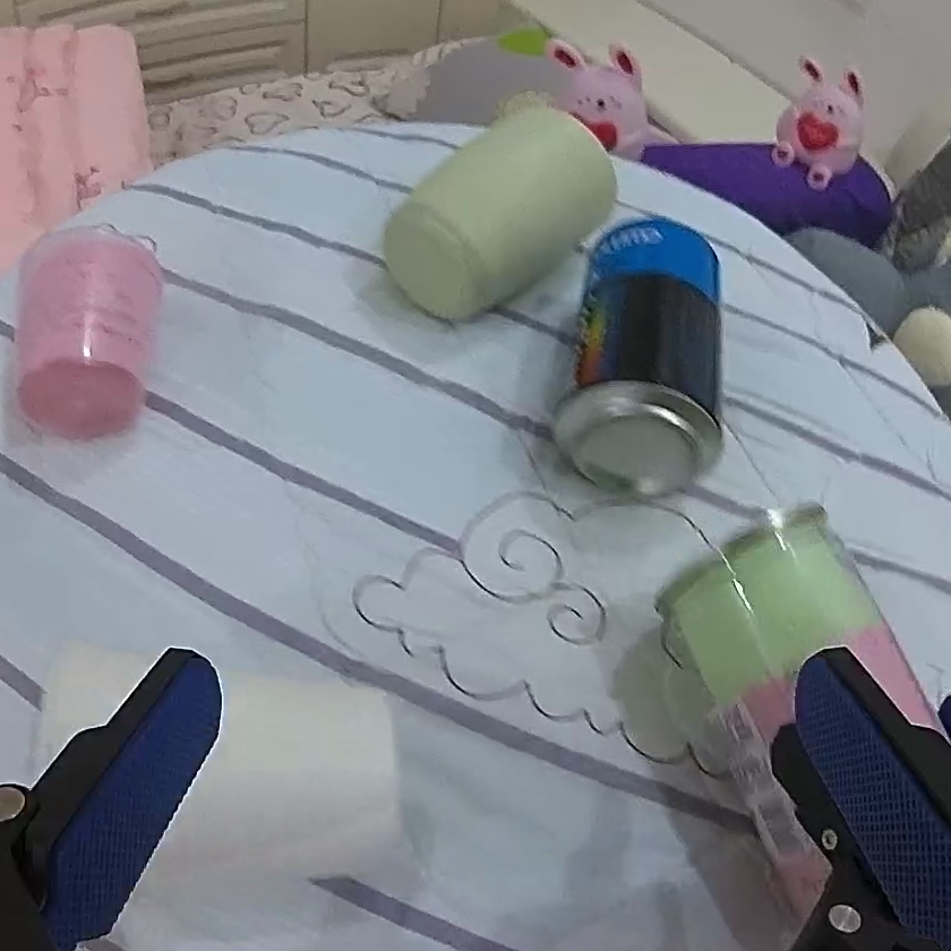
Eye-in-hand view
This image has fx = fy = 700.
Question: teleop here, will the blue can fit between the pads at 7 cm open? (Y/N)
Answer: Y

